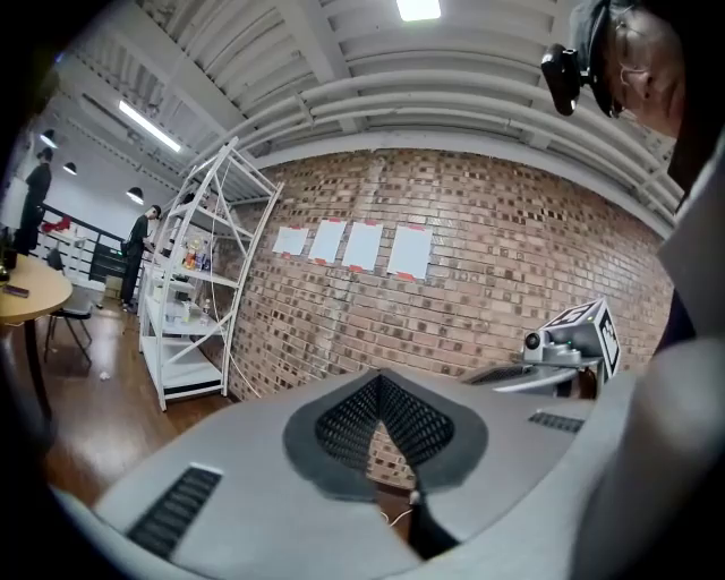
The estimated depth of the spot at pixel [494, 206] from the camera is 847 millimetres.
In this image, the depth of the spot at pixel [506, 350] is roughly 687 millimetres.
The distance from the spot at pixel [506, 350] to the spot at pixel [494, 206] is 811 millimetres.
